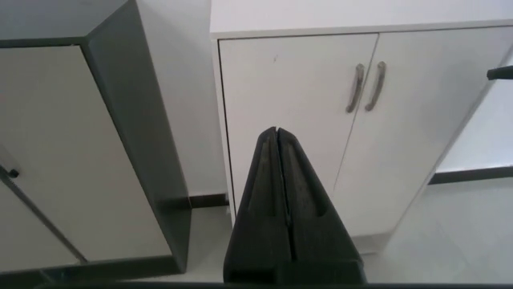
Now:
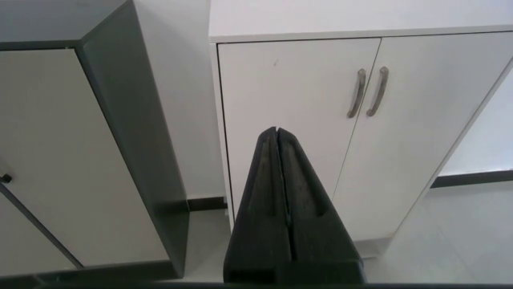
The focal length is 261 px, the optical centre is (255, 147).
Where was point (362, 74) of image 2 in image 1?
[360, 69]
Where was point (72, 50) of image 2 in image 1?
[78, 47]
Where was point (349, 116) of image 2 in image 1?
[347, 110]
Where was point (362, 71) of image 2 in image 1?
[360, 65]
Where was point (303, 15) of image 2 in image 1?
[302, 12]
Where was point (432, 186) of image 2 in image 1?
[430, 183]
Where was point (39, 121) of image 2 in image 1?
[45, 117]
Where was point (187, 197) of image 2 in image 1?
[189, 194]
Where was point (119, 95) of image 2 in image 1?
[122, 92]
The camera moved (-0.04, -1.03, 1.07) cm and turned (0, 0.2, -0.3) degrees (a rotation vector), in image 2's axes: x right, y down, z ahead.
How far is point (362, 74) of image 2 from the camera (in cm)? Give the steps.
Match in image 1: (360, 69)
Lens distortion: small
With the camera's turn undone = (360, 69) rotated by (0, -0.2, 0.3) degrees = (359, 70)
Disparity in y = 70 - 74 = -4 px, too small to triangulate
Estimated depth: about 47.8 cm
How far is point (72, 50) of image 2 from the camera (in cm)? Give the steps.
Match in image 1: (78, 47)
Lens distortion: small
With the camera's turn undone = (78, 47) rotated by (0, -0.2, 0.3) degrees = (77, 46)
Disparity in x = 77 - 72 = 5 px, too small to triangulate
Estimated depth: about 39.7 cm
